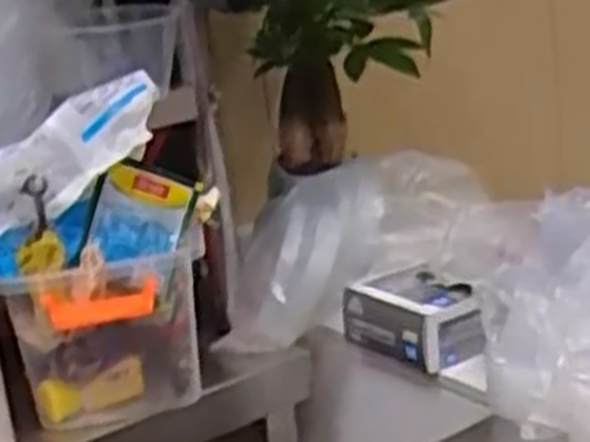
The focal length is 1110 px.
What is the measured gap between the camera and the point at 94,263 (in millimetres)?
1063

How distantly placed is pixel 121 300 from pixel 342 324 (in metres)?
0.27

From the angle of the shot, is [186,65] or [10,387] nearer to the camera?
[10,387]

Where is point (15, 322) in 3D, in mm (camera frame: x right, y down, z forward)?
(-267, 97, 1090)

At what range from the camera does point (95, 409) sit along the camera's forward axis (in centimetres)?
113.0

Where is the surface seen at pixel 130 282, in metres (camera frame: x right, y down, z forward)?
(-0.156, 0.058, 1.070)

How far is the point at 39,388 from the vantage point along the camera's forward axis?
111.0 centimetres

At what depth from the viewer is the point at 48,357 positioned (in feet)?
3.63

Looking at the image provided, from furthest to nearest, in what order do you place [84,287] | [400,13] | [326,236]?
[400,13] → [326,236] → [84,287]

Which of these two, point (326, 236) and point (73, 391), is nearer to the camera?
point (73, 391)

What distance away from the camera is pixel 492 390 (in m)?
1.00

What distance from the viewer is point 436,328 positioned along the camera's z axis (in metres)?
1.09

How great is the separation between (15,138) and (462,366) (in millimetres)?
482

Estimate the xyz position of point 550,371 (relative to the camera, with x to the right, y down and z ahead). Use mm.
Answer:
(216, 127, 940)

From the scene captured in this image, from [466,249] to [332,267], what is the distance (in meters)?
0.16

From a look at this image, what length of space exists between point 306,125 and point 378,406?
0.48 metres

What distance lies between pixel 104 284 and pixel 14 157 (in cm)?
14.4

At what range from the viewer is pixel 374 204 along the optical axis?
3.939ft

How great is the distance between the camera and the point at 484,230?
3.634ft

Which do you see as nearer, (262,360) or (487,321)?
(487,321)

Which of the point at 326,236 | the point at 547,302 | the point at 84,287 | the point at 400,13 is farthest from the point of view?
the point at 400,13

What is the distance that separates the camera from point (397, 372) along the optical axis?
1145 mm

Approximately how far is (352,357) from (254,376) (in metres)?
0.12
